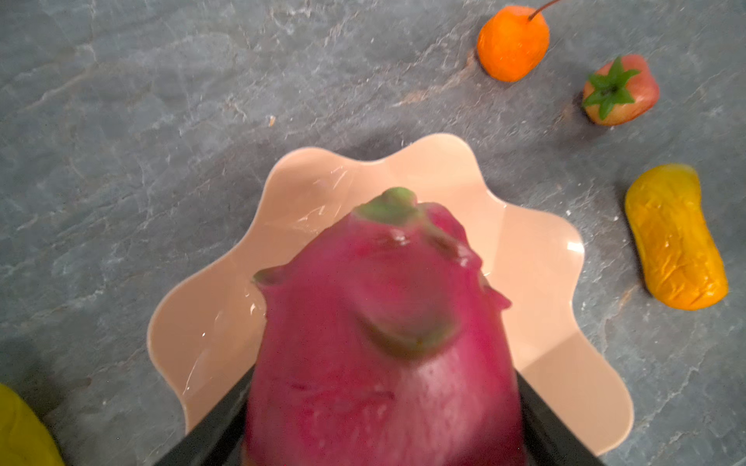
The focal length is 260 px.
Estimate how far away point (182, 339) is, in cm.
12.4
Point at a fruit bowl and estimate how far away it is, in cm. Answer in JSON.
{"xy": [206, 329], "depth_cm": 13.3}
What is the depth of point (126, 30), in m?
0.211
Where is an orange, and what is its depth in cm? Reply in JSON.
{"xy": [514, 39], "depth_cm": 22.8}
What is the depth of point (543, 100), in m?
0.268
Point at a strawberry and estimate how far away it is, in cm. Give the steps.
Location: (620, 91)
Edges: (604, 66), (634, 118)
Apparent span = sqrt((634 - 604)**2 + (118 - 66)**2) = 60 px
Real span ~ 5.3 cm
Depth = focal length * real span / apparent span = 260 * 5.3 / 60 = 23.0 cm
